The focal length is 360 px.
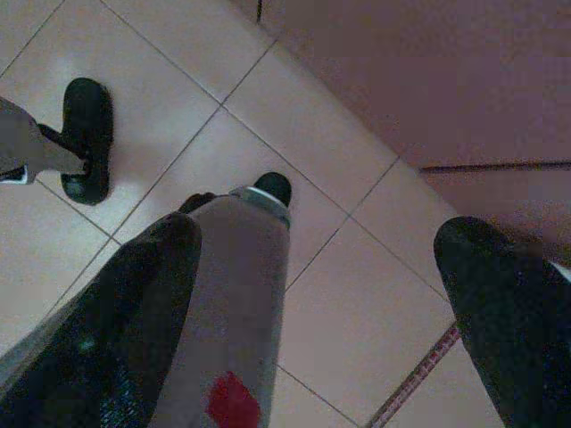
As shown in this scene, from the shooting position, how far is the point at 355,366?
26.12 inches

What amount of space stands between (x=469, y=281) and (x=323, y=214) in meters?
0.545

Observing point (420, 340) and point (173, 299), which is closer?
point (173, 299)

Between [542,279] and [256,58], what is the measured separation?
0.589 m

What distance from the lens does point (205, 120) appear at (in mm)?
591

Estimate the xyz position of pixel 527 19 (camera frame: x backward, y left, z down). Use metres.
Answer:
(-0.217, -0.146, -0.115)

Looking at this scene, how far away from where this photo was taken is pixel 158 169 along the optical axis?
593mm

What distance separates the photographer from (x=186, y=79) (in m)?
0.580

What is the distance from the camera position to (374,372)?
670 mm

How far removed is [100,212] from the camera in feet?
1.943

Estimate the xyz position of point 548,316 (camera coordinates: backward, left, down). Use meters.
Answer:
(-0.060, -0.044, 0.018)

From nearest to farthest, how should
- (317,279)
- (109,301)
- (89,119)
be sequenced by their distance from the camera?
(109,301) < (89,119) < (317,279)

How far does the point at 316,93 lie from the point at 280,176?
0.501ft

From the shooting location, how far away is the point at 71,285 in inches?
23.76

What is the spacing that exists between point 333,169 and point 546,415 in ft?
1.876

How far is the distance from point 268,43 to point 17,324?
633 millimetres

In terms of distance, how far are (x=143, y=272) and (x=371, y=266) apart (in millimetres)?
610

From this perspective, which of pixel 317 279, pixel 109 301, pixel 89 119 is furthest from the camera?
pixel 317 279

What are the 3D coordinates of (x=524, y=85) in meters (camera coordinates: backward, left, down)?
(-0.263, -0.174, -0.091)

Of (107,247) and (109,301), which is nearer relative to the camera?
(109,301)

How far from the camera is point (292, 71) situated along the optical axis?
59.4 centimetres

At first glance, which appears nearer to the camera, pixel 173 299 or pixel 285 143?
pixel 173 299

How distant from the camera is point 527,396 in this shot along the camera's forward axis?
0.208ft
